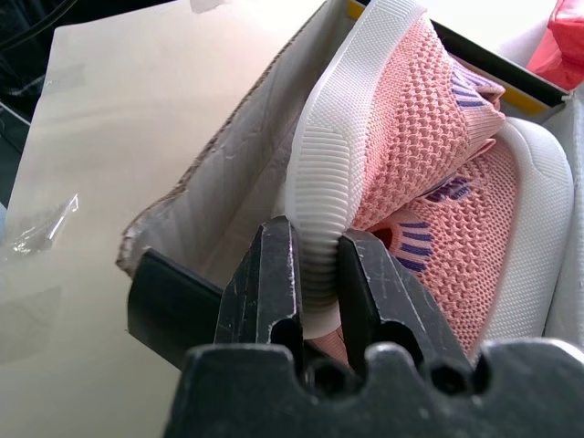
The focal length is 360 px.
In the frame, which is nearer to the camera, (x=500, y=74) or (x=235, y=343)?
(x=235, y=343)

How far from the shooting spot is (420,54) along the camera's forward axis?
0.132m

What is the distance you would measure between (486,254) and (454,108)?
0.053 metres

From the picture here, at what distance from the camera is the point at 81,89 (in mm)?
388

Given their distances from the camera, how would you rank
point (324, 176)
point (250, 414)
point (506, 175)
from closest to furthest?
point (250, 414), point (324, 176), point (506, 175)

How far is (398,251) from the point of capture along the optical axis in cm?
11.9

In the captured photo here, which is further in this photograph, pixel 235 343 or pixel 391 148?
pixel 391 148

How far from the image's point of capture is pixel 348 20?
0.523 feet

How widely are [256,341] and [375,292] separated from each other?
0.93 inches

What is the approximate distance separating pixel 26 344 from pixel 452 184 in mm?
244

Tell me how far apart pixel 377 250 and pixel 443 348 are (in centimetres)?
2.5

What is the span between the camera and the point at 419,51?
5.17 inches

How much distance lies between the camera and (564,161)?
0.135 m

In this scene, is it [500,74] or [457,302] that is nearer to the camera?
[457,302]

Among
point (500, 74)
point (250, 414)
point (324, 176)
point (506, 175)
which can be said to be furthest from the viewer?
point (500, 74)

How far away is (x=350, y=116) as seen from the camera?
102 millimetres

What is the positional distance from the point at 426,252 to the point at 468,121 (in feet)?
0.165

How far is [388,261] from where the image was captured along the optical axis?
0.251 ft

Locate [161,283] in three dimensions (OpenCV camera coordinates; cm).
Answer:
(-3.2, 1.6, 9.1)

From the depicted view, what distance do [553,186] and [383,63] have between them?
0.075m

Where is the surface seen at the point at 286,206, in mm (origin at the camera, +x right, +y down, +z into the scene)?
(0, -3, 93)

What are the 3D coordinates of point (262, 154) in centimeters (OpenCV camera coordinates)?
(-1.3, -3.3, 18.7)

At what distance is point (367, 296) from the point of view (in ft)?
0.220
